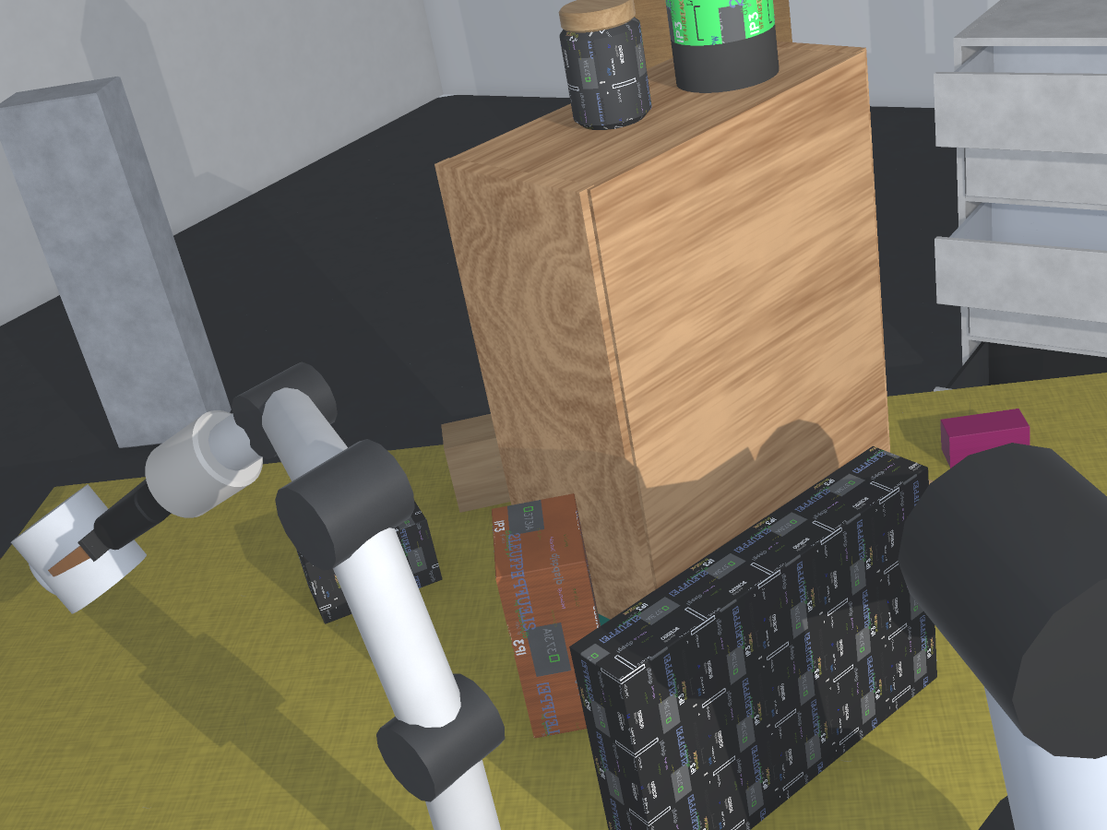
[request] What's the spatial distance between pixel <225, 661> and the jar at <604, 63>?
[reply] I get 64.5 cm.
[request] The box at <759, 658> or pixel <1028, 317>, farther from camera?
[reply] I'd go with pixel <1028, 317>.
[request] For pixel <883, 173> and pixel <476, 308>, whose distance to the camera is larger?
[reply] I'd go with pixel <883, 173>.
